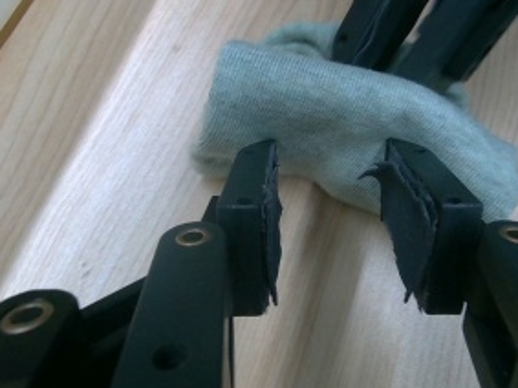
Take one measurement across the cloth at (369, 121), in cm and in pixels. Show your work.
Physical span ≈ 7.1 cm
Edges: (212, 87), (516, 154)
Span in the image = √((516 - 212)² + (154 - 87)²) = 311 px
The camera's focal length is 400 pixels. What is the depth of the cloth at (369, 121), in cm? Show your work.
Depth = focal length · physical span / span in the image = 400 · 7.1 / 311 = 9.1 cm
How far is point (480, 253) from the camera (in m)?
0.071
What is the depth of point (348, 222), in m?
0.128
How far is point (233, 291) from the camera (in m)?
0.077
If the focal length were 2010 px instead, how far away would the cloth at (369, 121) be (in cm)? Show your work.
Depth = focal length · physical span / span in the image = 2010 · 7.1 / 311 = 45.9 cm
